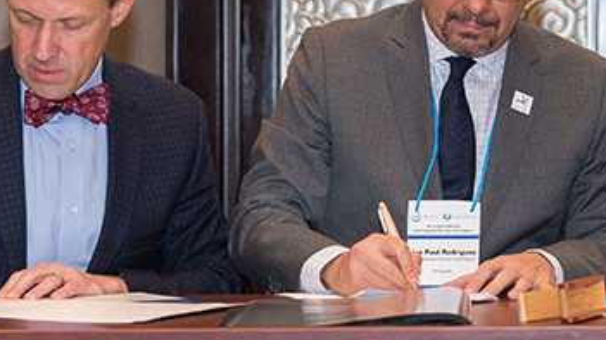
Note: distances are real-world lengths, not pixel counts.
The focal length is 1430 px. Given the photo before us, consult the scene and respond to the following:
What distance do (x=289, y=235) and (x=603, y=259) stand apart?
0.60 metres

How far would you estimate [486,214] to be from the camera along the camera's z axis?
2771 mm

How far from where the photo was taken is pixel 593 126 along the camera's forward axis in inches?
113

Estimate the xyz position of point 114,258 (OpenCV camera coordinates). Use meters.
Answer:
(-0.35, 0.17, 2.75)

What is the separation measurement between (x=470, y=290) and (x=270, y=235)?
0.51 m

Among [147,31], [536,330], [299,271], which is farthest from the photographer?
[147,31]

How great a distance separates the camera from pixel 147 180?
2.81 m

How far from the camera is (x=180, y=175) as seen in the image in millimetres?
2858

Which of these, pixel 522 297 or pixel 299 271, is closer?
pixel 522 297

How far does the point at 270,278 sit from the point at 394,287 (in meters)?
0.43

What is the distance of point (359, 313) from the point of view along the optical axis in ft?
6.01

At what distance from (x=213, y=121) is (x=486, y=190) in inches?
94.6

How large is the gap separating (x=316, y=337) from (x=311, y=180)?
115 centimetres

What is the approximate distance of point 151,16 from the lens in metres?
4.93

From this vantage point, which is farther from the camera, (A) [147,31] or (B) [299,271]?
(A) [147,31]

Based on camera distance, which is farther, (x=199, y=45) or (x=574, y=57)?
(x=199, y=45)

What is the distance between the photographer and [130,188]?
278 cm

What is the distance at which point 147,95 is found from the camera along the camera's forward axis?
9.60 ft

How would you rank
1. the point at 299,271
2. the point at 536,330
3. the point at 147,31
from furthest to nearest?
the point at 147,31
the point at 299,271
the point at 536,330

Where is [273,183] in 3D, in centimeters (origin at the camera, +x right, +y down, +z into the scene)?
(-6, 3, 282)

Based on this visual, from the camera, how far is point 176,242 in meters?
2.88

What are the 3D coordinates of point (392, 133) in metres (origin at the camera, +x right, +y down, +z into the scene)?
(0.18, -0.07, 2.83)

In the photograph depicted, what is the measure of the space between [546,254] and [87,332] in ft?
3.50
